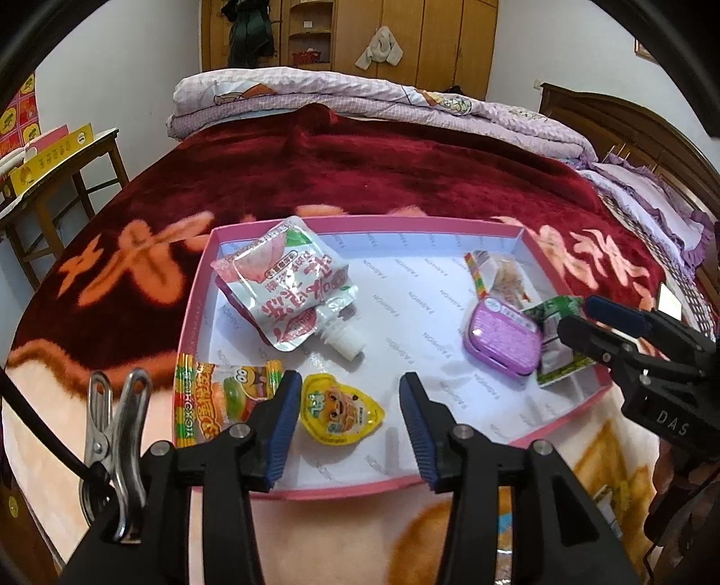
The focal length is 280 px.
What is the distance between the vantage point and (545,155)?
836 millimetres

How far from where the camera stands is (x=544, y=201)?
0.40 metres

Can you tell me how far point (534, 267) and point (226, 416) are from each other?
27.2cm

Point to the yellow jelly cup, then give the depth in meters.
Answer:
[341, 411], 0.128 meters

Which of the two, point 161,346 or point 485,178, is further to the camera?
point 485,178

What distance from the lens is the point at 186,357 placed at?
12.4 centimetres

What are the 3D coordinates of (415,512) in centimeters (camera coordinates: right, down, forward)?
(3.5, 10.9, 11.4)

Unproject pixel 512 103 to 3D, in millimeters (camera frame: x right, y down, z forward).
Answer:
(1518, -1887, 1678)

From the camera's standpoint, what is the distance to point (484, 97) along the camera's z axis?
2.03 meters

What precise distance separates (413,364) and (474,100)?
1.15 metres

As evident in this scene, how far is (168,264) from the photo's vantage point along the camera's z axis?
0.20 metres

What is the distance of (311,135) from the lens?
1.548 ft

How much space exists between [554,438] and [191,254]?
318mm

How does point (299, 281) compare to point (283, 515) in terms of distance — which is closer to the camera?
point (283, 515)

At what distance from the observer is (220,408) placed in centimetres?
11.2

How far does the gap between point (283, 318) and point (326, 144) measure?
420 millimetres

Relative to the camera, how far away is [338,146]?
0.44m

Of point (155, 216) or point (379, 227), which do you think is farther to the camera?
point (155, 216)
